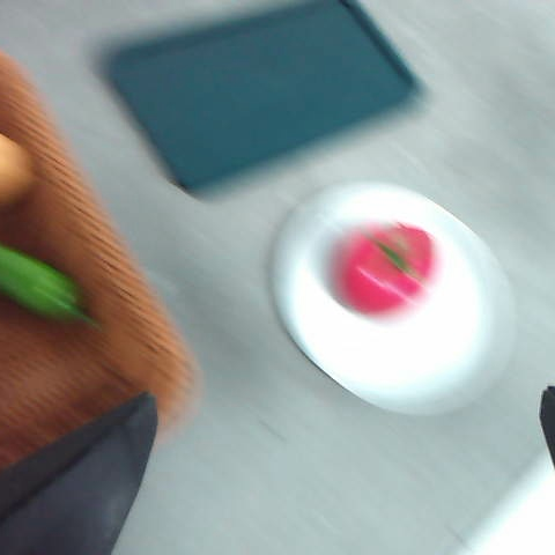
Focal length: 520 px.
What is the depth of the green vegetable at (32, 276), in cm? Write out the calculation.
True span ≈ 2.9 cm
Endpoints: (19, 304), (41, 261)
Apparent span = √((41 − 19)² + (304 − 261)²) = 48 px
Distance from the camera = focal length × true span ÷ apparent span = 520 × 2.9 ÷ 48 = 31.4 cm
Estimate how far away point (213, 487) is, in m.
0.340
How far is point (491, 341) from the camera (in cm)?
43.5
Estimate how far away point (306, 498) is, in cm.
35.5
